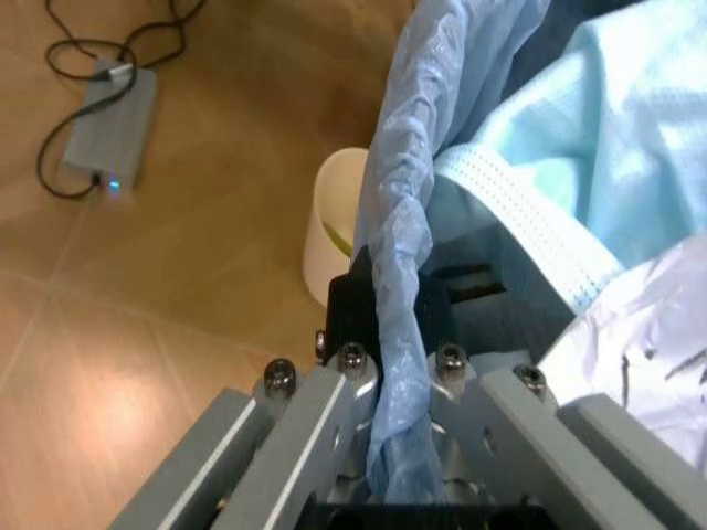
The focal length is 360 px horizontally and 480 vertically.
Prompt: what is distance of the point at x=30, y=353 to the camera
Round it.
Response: 71 cm.

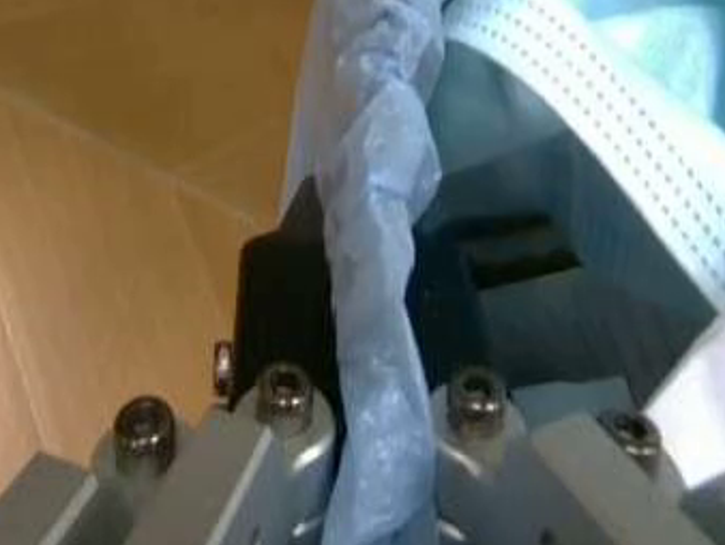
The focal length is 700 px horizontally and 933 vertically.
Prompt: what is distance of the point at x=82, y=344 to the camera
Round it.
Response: 50 cm.

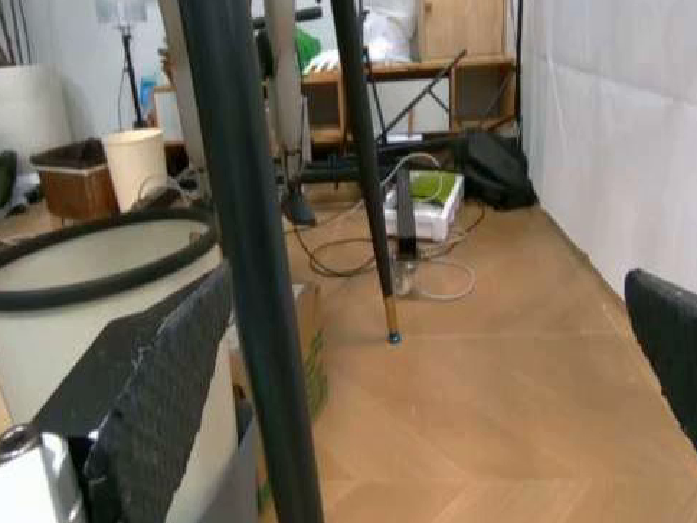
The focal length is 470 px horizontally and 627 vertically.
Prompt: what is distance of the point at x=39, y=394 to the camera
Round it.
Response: 42 cm.

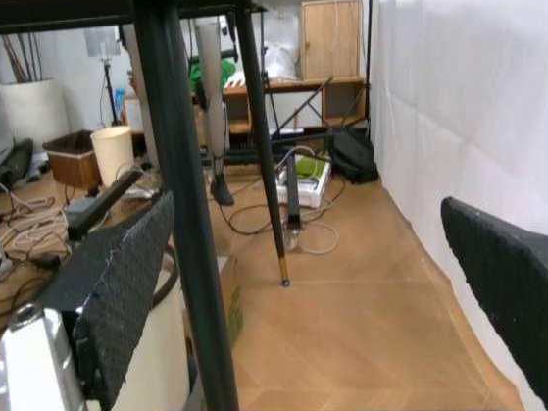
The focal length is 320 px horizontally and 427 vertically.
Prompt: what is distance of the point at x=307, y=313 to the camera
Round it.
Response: 111 cm.

